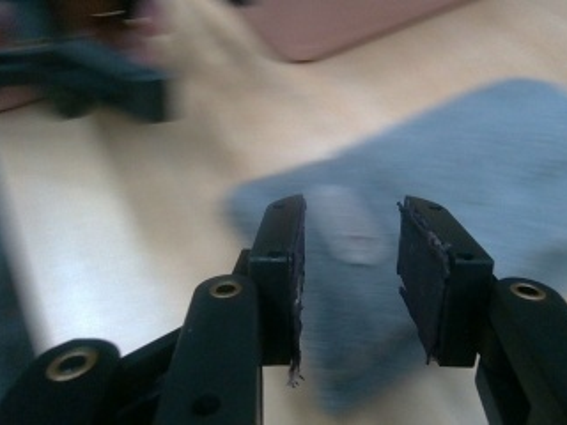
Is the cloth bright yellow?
No, it isn't.
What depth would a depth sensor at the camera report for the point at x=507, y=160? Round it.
0.24 m.
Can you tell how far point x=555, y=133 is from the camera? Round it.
0.26 m.
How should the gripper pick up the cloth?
Pinch a fold or edge gently.
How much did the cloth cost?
I can't tell its price from the photo.
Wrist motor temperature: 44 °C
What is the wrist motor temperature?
44 °C
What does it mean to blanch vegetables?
Boil briefly, then cool in ice water.
